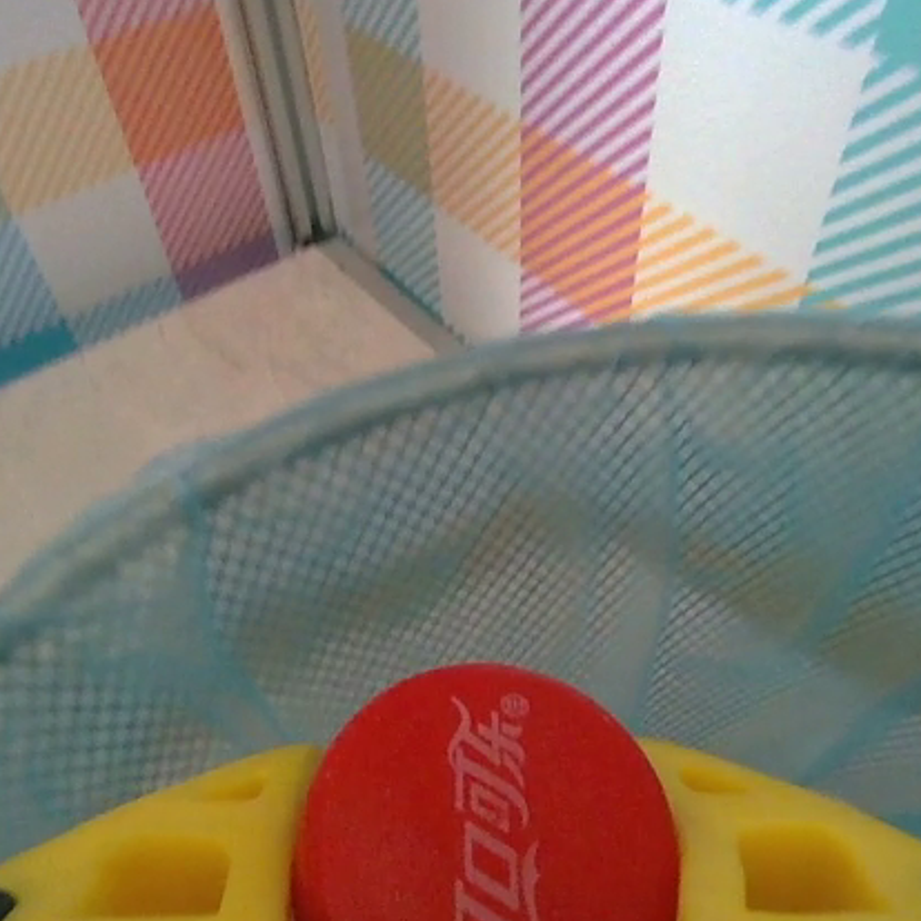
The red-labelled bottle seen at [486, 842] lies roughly 28 millimeters from the fingertips.
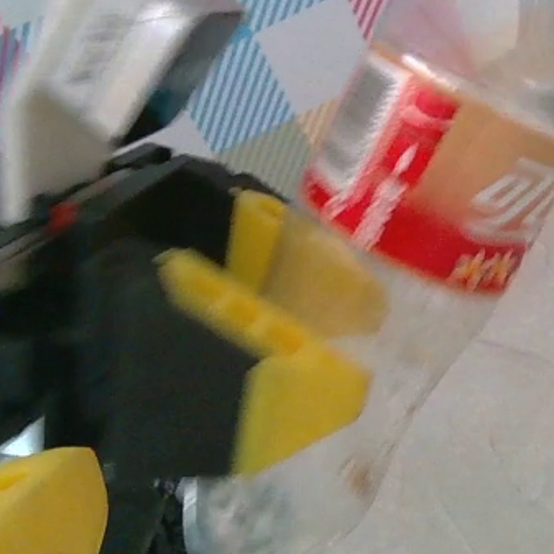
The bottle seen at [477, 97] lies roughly 88 millimeters from the fingertips.
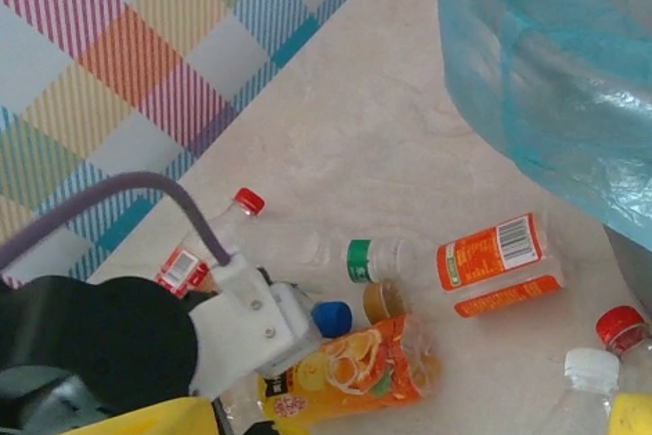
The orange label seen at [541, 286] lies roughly 296 millimeters from the fingertips.
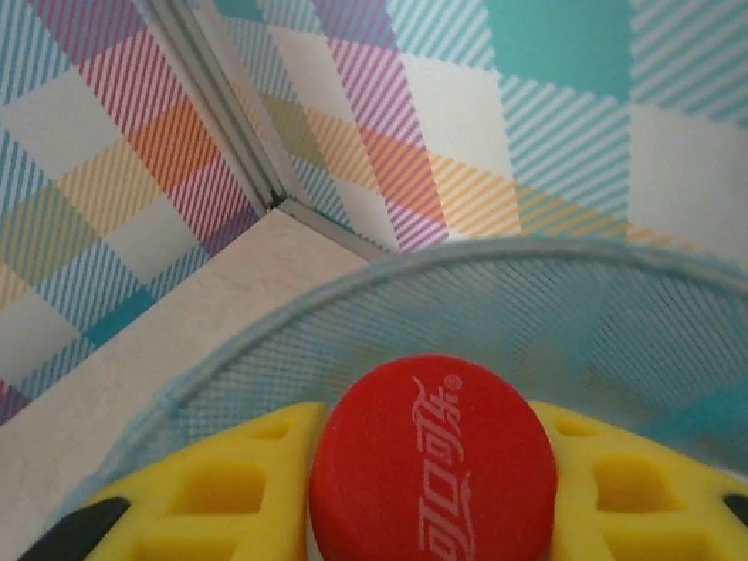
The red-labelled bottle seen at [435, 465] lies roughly 28 millimeters from the fingertips.
